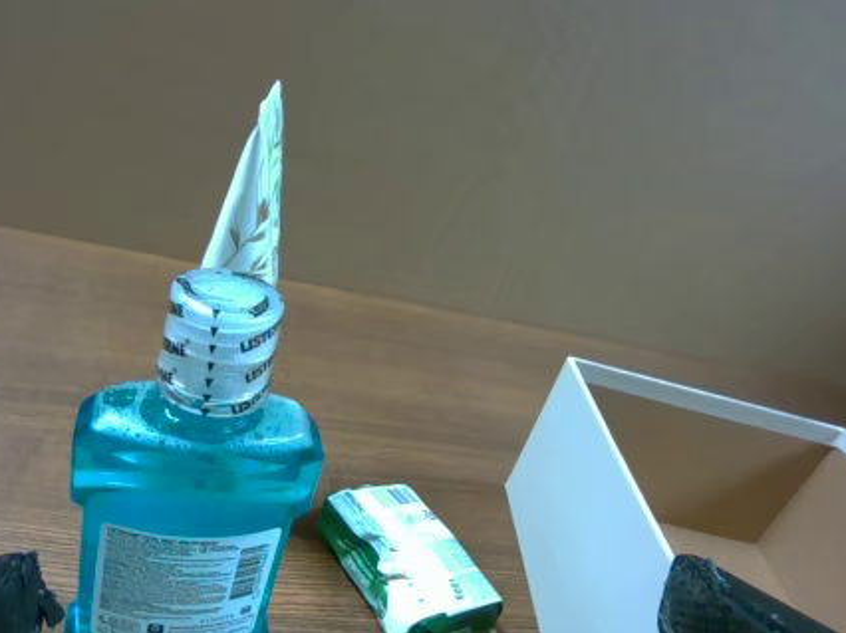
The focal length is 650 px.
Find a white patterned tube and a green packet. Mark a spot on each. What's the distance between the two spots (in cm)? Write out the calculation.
White patterned tube: pixel (249, 189), depth ≈ 25.6 cm
Green packet: pixel (410, 568), depth ≈ 30.0 cm
Difference in the image plane ≈ 17.8 cm
Depth difference = 30.0 - 25.6 = 4.4 cm
Straight-line distance = √(difference in the image plane² + depth difference²) = √(17.8² + 4.4²) = 18.3 cm
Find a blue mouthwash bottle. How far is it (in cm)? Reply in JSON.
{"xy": [191, 505], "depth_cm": 18.9}
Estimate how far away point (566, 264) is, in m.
0.646
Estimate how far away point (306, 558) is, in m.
0.332
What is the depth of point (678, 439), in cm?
39.9
